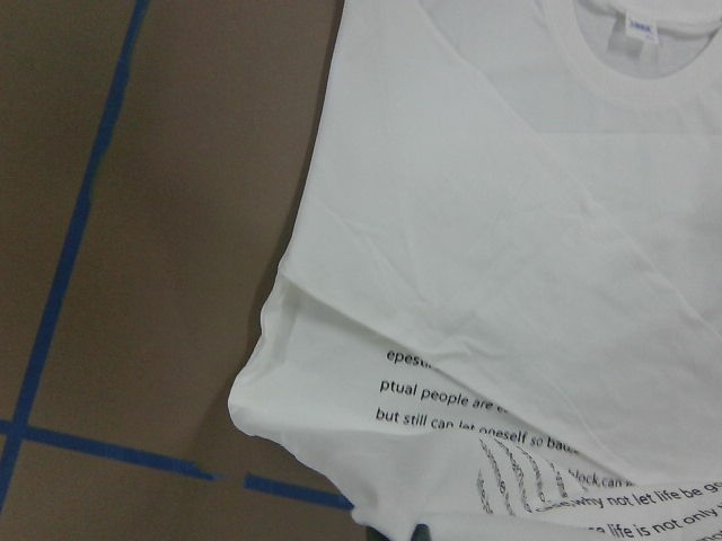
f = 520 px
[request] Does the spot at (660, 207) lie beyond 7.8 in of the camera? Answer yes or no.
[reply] yes
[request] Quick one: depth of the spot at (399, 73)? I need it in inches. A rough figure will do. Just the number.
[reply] 16
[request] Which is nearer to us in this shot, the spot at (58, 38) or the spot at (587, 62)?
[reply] spot at (58, 38)
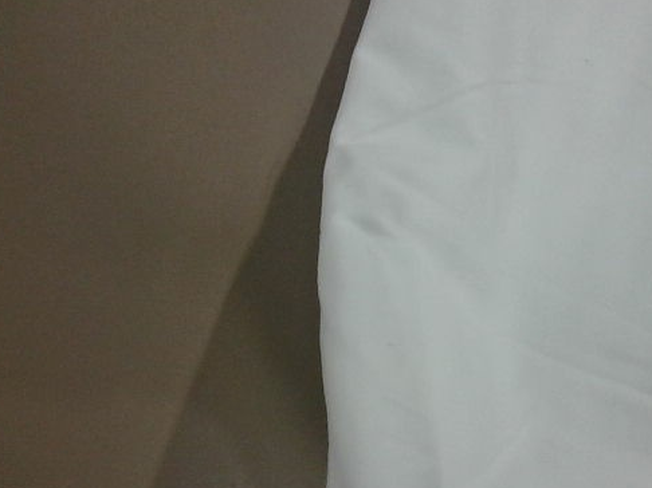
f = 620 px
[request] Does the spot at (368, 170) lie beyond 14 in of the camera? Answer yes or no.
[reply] no
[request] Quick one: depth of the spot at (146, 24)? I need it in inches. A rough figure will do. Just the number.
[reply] 8
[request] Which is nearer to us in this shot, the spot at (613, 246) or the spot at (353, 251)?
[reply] spot at (353, 251)
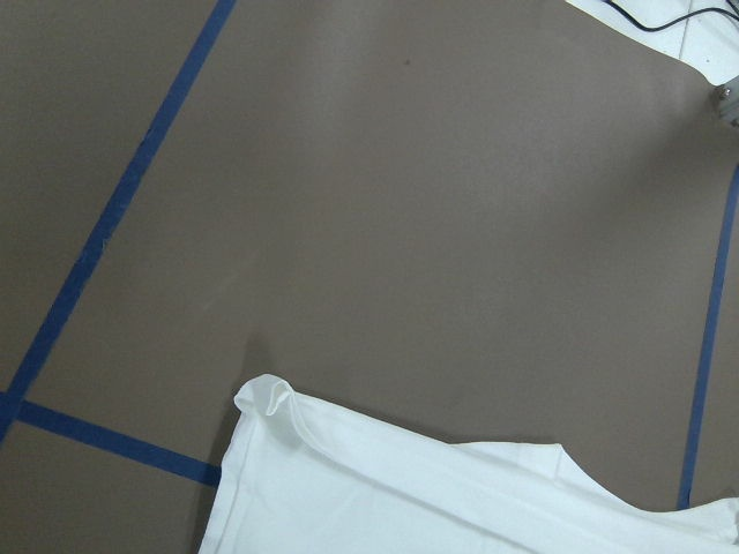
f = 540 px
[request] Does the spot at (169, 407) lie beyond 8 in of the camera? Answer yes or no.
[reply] yes
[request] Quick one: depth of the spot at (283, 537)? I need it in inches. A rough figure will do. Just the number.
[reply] 11
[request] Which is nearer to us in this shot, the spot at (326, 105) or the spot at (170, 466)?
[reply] spot at (170, 466)
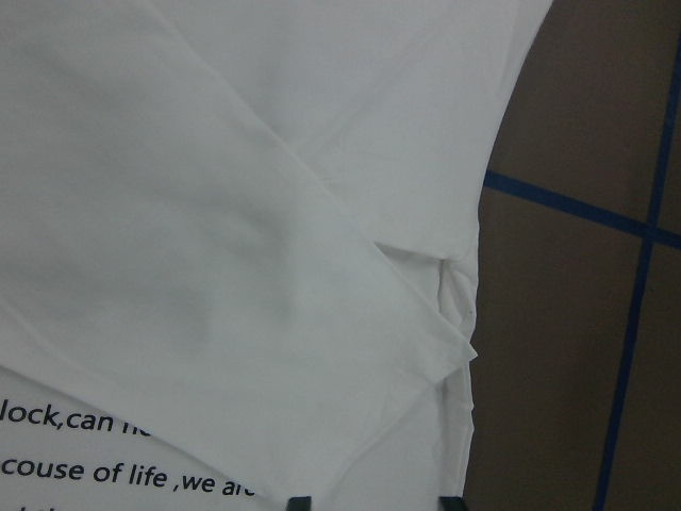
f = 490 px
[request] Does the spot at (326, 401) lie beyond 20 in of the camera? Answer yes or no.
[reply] no
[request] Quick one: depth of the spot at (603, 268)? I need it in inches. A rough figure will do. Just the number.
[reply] 13
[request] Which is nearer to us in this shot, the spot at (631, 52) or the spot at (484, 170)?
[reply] spot at (484, 170)
